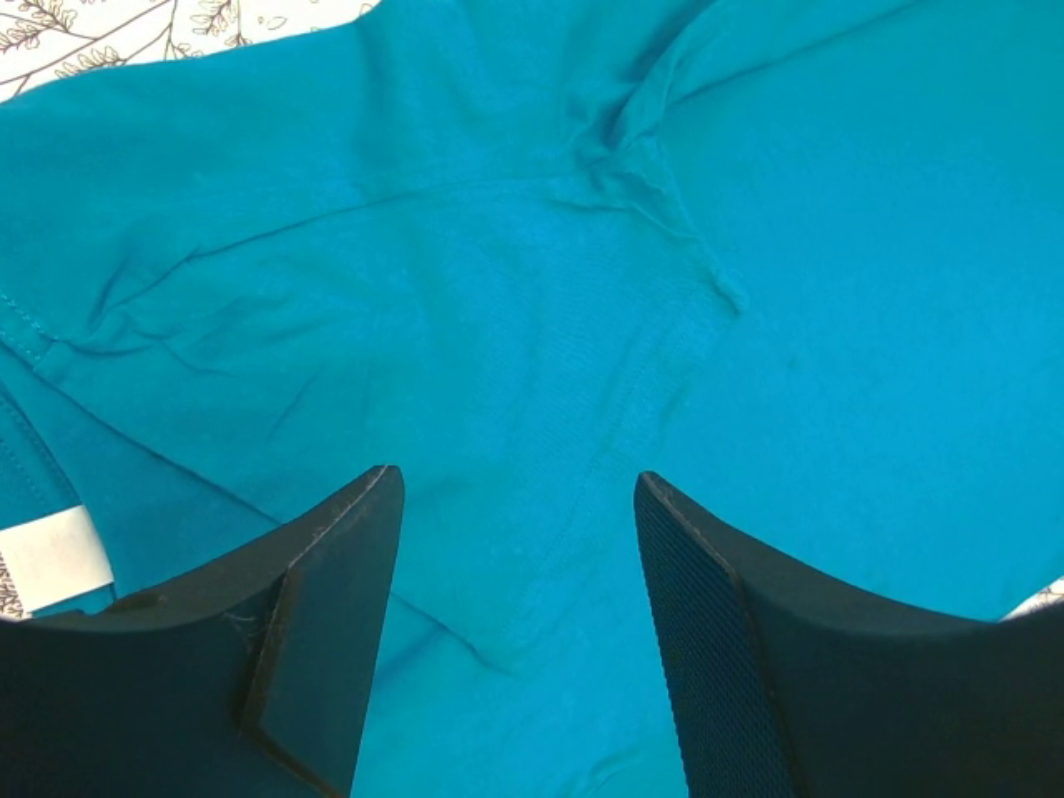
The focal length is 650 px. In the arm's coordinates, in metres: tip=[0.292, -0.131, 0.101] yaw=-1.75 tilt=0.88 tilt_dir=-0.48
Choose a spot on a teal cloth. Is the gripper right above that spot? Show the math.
Teal cloth: pixel (537, 253)
Where the gripper would land: (435, 445)
Offset right in the picture: about 0.036 m
Offset up in the picture: about 0.067 m
Picture right, in the arm's axes = (cos(yaw), sin(yaw)) = (cos(-1.75), sin(-1.75)) = (-0.178, -0.984)
Picture up, in the arm's axes = (-sin(yaw), cos(yaw)) = (0.984, -0.178)
Move = offset right * picture right + offset up * picture up = 0.036 * (-0.178, -0.984) + 0.067 * (0.984, -0.178) = (0.060, -0.047) m
New position = tip + move = (0.292, -0.131) + (0.060, -0.047) = (0.352, -0.178) m
Length of the move = sqrt(0.060^2 + (-0.047)^2) = 0.076 m
Lined up (within 0.02 m)? 0.076 >= 0.02, so no
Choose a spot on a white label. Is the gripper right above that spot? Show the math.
White label: pixel (54, 557)
Where the gripper would land: (435, 445)
Offset right in the picture: about -0.115 m
Offset up in the picture: about -0.030 m
Picture right, in the arm's axes = (cos(yaw), sin(yaw)) = (cos(-1.75), sin(-1.75)) = (-0.178, -0.984)
Picture up, in the arm's axes = (-sin(yaw), cos(yaw)) = (0.984, -0.178)
Move = offset right * picture right + offset up * picture up = -0.115 * (-0.178, -0.984) + (-0.030) * (0.984, -0.178) = (-0.009, 0.118) m
New position = tip + move = (0.292, -0.131) + (-0.009, 0.118) = (0.283, -0.013) m
Length of the move = sqrt((-0.009)^2 + 0.118^2) = 0.118 m
Lined up (within 0.02 m)? 0.118 >= 0.02, so no
